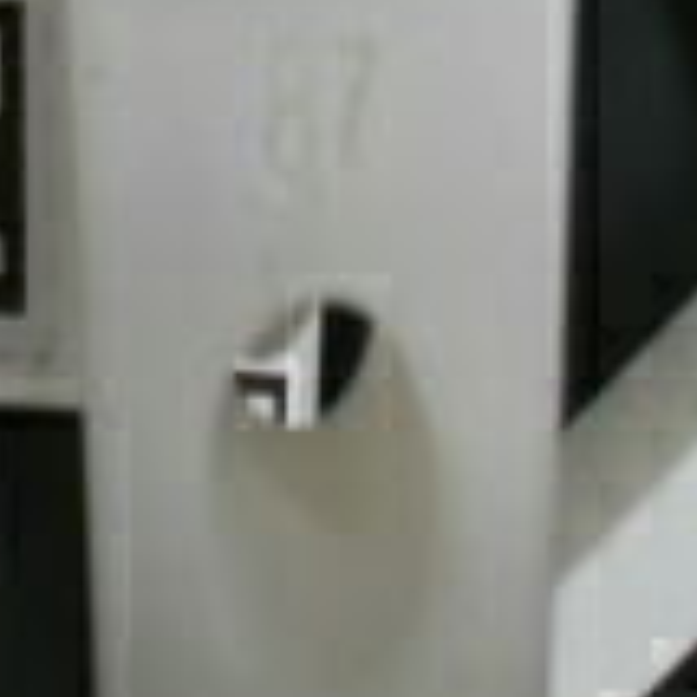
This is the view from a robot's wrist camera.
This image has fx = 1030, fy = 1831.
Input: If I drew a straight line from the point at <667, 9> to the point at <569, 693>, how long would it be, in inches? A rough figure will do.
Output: Close to 3 in.
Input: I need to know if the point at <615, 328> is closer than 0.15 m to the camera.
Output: no
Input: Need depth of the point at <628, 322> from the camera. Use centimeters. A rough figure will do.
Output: About 22 cm from the camera.
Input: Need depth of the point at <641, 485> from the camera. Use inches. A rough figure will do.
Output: About 8 in from the camera.
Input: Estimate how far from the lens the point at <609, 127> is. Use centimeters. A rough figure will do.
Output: 22 cm or so.
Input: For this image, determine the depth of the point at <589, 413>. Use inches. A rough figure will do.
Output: It's roughly 9 in from the lens.
